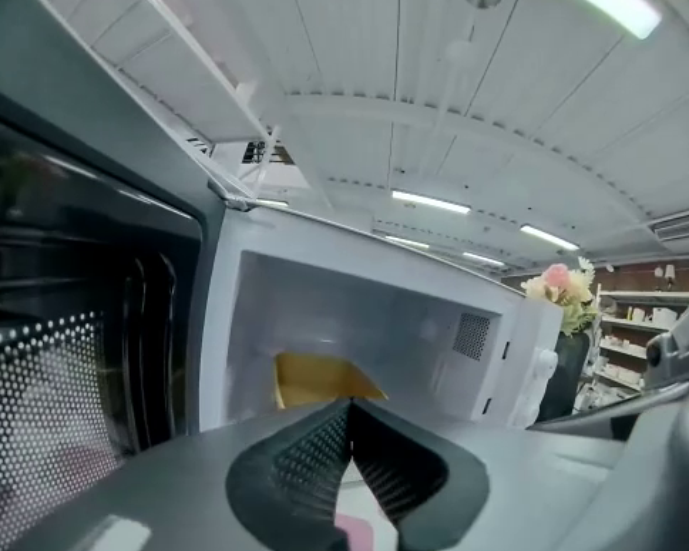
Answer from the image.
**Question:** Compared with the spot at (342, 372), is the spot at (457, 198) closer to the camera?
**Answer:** No

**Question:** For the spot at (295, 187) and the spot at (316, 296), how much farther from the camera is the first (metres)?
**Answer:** 3.75 m

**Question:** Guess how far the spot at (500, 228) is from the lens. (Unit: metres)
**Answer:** 3.82 m

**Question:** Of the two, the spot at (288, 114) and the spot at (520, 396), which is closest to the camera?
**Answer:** The spot at (520, 396)

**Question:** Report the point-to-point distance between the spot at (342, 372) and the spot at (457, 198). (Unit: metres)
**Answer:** 4.06 m

